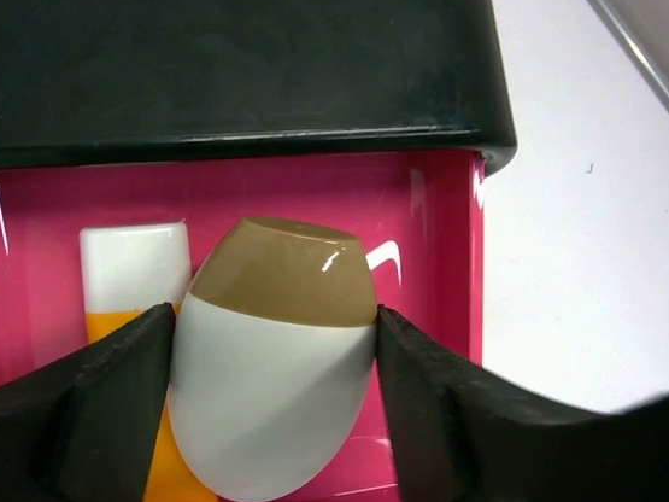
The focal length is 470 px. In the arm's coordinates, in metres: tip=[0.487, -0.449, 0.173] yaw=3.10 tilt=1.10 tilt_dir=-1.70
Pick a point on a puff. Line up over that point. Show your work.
Puff: pixel (269, 414)
Going straight down, the gripper lands at: (274, 315)
Offset right in the picture ≈ -0.003 m
Offset up in the picture ≈ -0.029 m
Picture right, in the arm's axes = (cos(yaw), sin(yaw)) = (cos(3.10), sin(3.10)) = (-0.999, 0.042)
Picture up, in the arm's axes = (-sin(yaw), cos(yaw)) = (-0.042, -0.999)
Move = offset right · picture right + offset up · picture up = -0.003 · (-0.999, 0.042) + (-0.029) · (-0.042, -0.999) = (0.004, 0.029) m
Target = tip + move = (0.487, -0.449) + (0.004, 0.029) = (0.491, -0.420) m
Length of the move = √(0.004² + 0.029²) = 0.029 m
Lined up already (within 0.02 m)? 0.029 ≥ 0.02, so no
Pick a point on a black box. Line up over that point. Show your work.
Black box: pixel (209, 51)
Going straight down, the gripper lands at: (274, 315)
Offset right in the picture ≈ -0.022 m
Offset up in the picture ≈ 0.062 m
Picture right, in the arm's axes = (cos(yaw), sin(yaw)) = (cos(3.10), sin(3.10)) = (-0.999, 0.042)
Picture up, in the arm's axes = (-sin(yaw), cos(yaw)) = (-0.042, -0.999)
Move = offset right · picture right + offset up · picture up = -0.022 · (-0.999, 0.042) + 0.062 · (-0.042, -0.999) = (0.019, -0.063) m
Target = tip + move = (0.487, -0.449) + (0.019, -0.063) = (0.506, -0.512) m
Length of the move = √(0.019² + (-0.063)²) = 0.066 m
Lined up already (within 0.02 m)? 0.066 ≥ 0.02, so no
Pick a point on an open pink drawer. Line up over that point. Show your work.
Open pink drawer: pixel (442, 244)
Going straight down, the gripper lands at: (274, 315)
Offset right in the picture ≈ 0.064 m
Offset up in the picture ≈ 0.028 m
Picture right, in the arm's axes = (cos(yaw), sin(yaw)) = (cos(3.10), sin(3.10)) = (-0.999, 0.042)
Picture up, in the arm's axes = (-sin(yaw), cos(yaw)) = (-0.042, -0.999)
Move = offset right · picture right + offset up · picture up = 0.064 · (-0.999, 0.042) + 0.028 · (-0.042, -0.999) = (-0.065, -0.025) m
Target = tip + move = (0.487, -0.449) + (-0.065, -0.025) = (0.422, -0.474) m
Length of the move = √((-0.065)² + (-0.025)²) = 0.070 m
Lined up already (within 0.02 m)? 0.070 ≥ 0.02, so no
